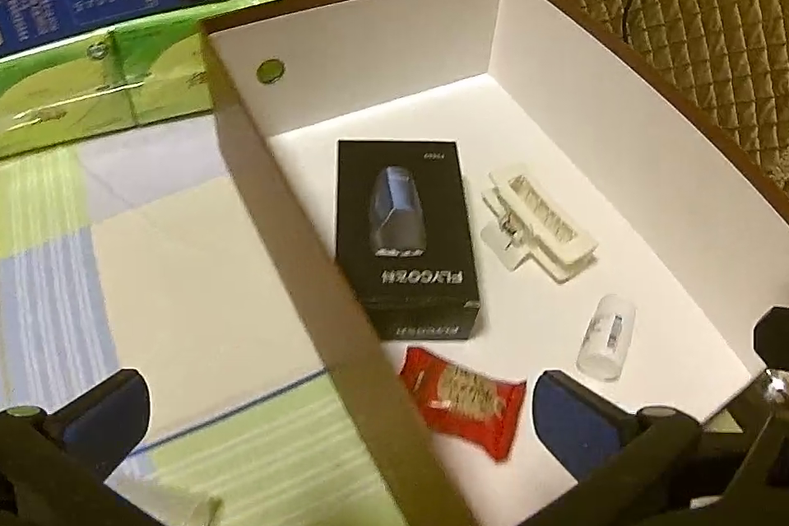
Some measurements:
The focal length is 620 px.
If you scatter-plot the objects' pixel coordinates on matplotlib's default y-up axes without inverting them, which of the red snack packet at (464, 398) or the white clip is plotted lower? The white clip
Reading the picture downward from its upper edge, which comes last, the white clip or the small white bottle at (607, 337)? The small white bottle
When passing the red snack packet at (464, 398) over to the small white bottle at (607, 337), does the object travel rightward in the photo? Yes
If the small white bottle at (607, 337) were nudged slightly to the left from the camera's view, would the small white bottle at (607, 337) and the red snack packet at (464, 398) end up closer together or further apart? Closer together
